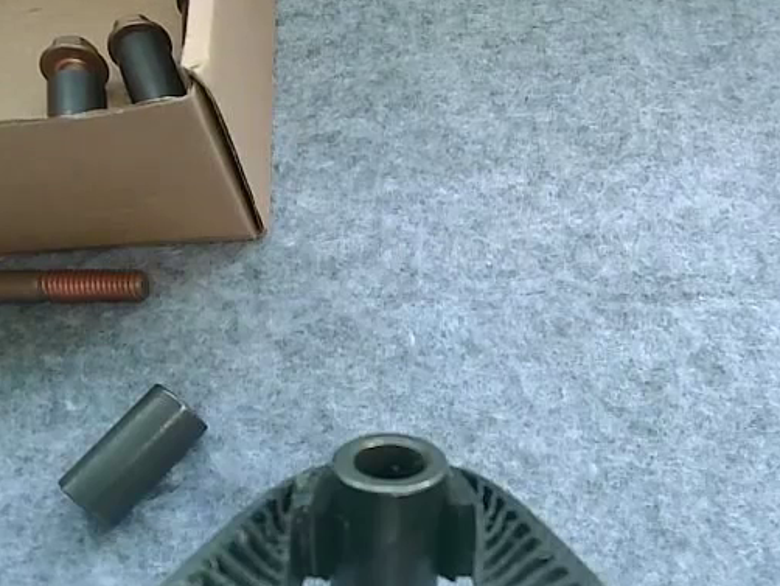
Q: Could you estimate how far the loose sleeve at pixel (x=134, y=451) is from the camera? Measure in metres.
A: The loose sleeve at pixel (x=134, y=451) sits about 0.178 m away.
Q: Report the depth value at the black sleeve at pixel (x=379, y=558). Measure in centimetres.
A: That's 11.0 cm.
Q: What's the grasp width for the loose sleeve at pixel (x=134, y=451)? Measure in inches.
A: 0.7 in, roughly.
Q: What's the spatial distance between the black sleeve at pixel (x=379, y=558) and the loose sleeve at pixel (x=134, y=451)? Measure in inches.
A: Somewhere around 3.9 in.
